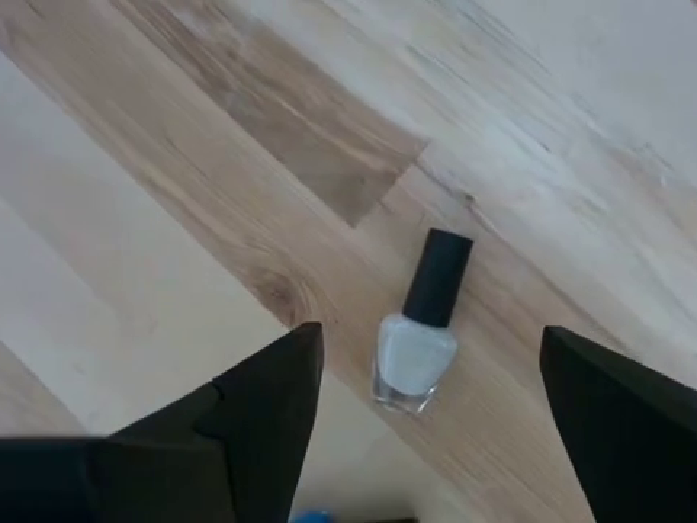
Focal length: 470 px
How far is pixel (x=318, y=221) from where the picture was taken?
17.4 centimeters.

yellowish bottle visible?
Nope.

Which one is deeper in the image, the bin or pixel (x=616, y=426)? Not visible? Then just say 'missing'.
missing

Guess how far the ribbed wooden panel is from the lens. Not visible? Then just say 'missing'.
missing

Point to the pale bottle, then give the depth in cm. Not visible? Then just say 'missing'.
(x=414, y=346), 15.2 centimeters

Could you tell me how far apart pixel (x=662, y=302) and pixel (x=188, y=225) really are?
17.1 centimeters.

